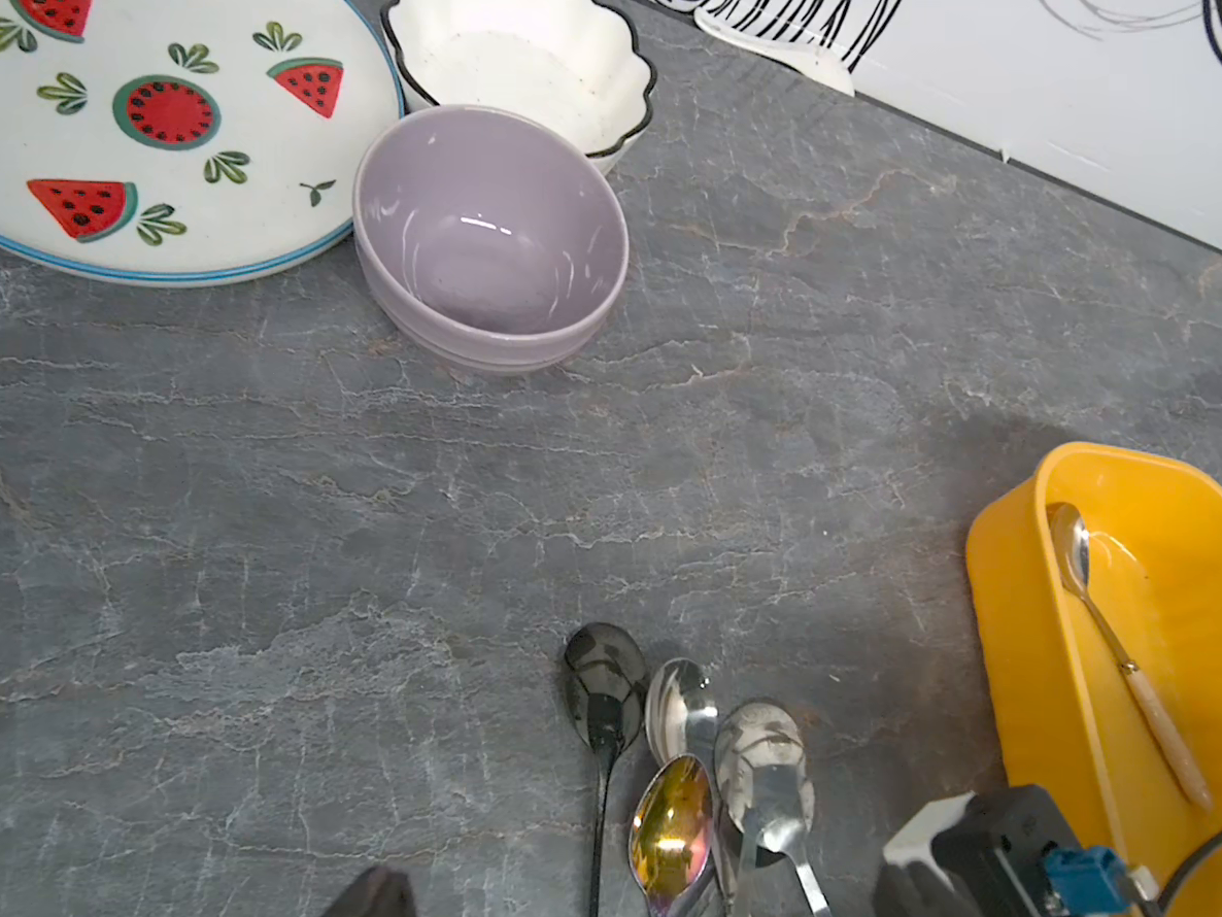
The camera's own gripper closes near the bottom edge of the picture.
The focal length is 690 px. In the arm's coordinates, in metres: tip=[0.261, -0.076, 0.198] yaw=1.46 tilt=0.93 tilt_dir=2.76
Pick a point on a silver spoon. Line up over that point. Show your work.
Silver spoon: pixel (761, 749)
Spot straight below the gripper: (466, 850)
Error right in the image ≈ 0.124 m
Error up in the image ≈ 0.037 m
Image right, in the arm's axes = (cos(yaw), sin(yaw)) = (cos(1.46), sin(1.46)) = (0.111, 0.994)
Image up, in the arm's axes = (-sin(yaw), cos(yaw)) = (-0.994, 0.111)
Move = error right · image right + error up · image up = 0.124 · (0.111, 0.994) + 0.037 · (-0.994, 0.111) = (-0.023, 0.127) m
Target = tip + move = (0.261, -0.076) + (-0.023, 0.127) = (0.238, 0.051) m
Length of the move = √((-0.023)² + 0.127²) = 0.129 m
Already lined up (within 0.02 m)? 0.129 ≥ 0.02, so no
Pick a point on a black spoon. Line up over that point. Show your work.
Black spoon: pixel (603, 655)
Spot straight below the gripper: (466, 850)
Error right in the image ≈ 0.051 m
Error up in the image ≈ 0.071 m
Image right, in the arm's axes = (cos(yaw), sin(yaw)) = (cos(1.46), sin(1.46)) = (0.111, 0.994)
Image up, in the arm's axes = (-sin(yaw), cos(yaw)) = (-0.994, 0.111)
Move = error right · image right + error up · image up = 0.051 · (0.111, 0.994) + 0.071 · (-0.994, 0.111) = (-0.065, 0.059) m
Target = tip + move = (0.261, -0.076) + (-0.065, 0.059) = (0.196, -0.017) m
Length of the move = √((-0.065)² + 0.059²) = 0.088 m
Already lined up (within 0.02 m)? 0.088 ≥ 0.02, so no
